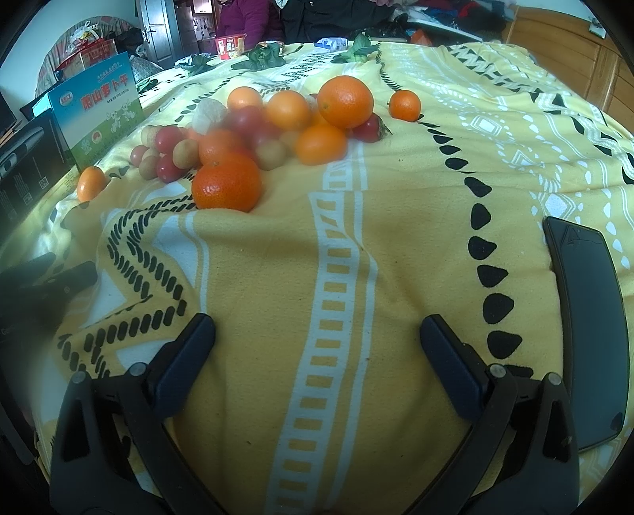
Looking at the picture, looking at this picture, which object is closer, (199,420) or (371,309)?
(199,420)

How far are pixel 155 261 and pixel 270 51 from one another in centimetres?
58.7

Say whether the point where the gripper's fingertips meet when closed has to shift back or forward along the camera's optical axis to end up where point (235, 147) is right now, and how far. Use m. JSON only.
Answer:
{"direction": "forward", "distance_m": 0.043}

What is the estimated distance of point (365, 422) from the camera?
0.069 meters

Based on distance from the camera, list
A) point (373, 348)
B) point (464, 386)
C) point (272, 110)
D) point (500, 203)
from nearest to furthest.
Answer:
point (464, 386) → point (373, 348) → point (500, 203) → point (272, 110)

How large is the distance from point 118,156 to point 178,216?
217mm

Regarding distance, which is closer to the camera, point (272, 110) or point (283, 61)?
point (272, 110)

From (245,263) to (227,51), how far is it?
99.9cm

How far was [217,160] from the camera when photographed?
136 mm

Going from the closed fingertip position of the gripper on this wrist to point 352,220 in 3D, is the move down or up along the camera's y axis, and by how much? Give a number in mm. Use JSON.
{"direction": "up", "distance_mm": 53}

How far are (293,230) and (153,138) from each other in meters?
0.203

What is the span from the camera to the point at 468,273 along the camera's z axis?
4.07 inches

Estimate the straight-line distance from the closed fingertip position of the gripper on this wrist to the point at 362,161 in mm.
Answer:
115

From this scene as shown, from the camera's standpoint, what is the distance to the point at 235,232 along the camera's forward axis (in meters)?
0.118

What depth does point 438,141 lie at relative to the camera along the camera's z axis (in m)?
0.167

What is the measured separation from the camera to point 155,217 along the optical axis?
114mm

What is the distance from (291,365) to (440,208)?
107mm

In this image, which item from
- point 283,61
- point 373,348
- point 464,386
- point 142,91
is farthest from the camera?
point 142,91

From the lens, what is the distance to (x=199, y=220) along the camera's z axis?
117mm

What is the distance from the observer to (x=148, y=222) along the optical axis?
0.113 metres

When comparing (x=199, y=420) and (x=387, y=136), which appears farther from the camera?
(x=387, y=136)

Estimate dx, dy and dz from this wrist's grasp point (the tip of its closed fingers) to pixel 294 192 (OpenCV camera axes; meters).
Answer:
(-0.012, -0.074, 0.019)

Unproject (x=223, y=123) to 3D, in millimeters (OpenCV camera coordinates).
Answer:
(-77, -112, 179)

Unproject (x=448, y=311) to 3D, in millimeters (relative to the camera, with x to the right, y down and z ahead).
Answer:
(61, 26, 94)

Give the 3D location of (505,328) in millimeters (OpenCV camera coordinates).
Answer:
(89, 35, 82)

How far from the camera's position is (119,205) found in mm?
157

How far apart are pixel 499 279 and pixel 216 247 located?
0.480 ft
